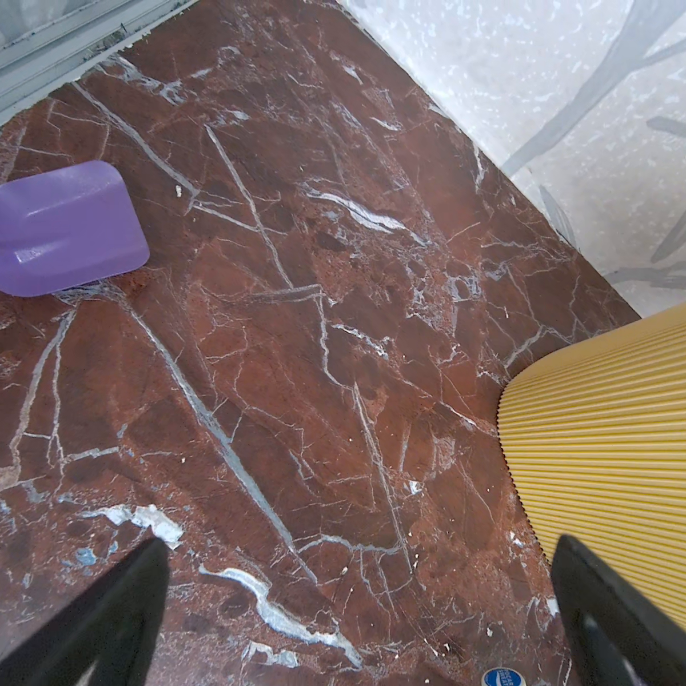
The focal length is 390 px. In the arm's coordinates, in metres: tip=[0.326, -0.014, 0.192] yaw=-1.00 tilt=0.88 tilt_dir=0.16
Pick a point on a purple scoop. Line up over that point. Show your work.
Purple scoop: pixel (54, 236)
Spot straight below the gripper: (229, 512)
Offset right in the image ≈ -0.119 m
Offset up in the image ≈ 0.146 m
Image right, in the arm's axes = (cos(yaw), sin(yaw)) = (cos(-1.00), sin(-1.00)) = (0.540, -0.841)
Image up, in the arm's axes = (-sin(yaw), cos(yaw)) = (0.841, 0.540)
Move = offset right × image right + offset up × image up = -0.119 × (0.540, -0.841) + 0.146 × (0.841, 0.540) = (0.059, 0.179) m
Goal = tip + move = (0.326, -0.014) + (0.059, 0.179) = (0.385, 0.165) m
Length of the move = √(0.059² + 0.179²) = 0.188 m
Lined up before moving (within 0.02 m)? 0.188 ≥ 0.02, so no
